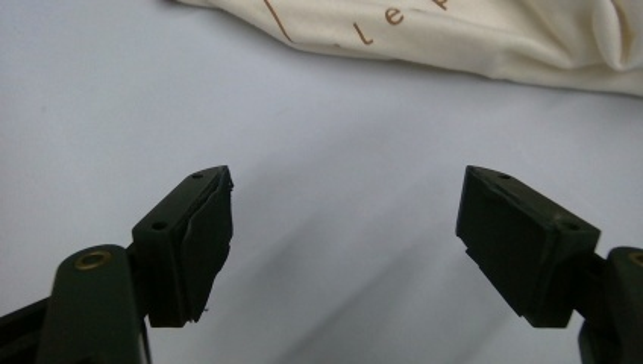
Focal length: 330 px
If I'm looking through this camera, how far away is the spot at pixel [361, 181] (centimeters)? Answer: Maybe 13.6 centimeters.
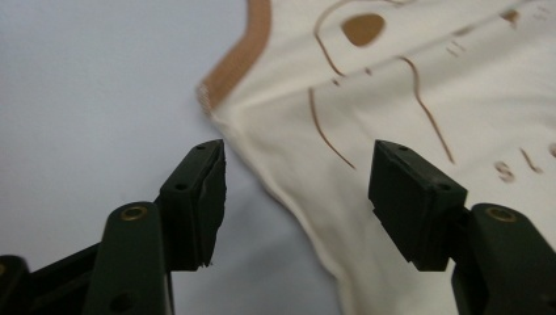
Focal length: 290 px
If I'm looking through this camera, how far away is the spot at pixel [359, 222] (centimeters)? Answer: Maybe 11.4 centimeters.
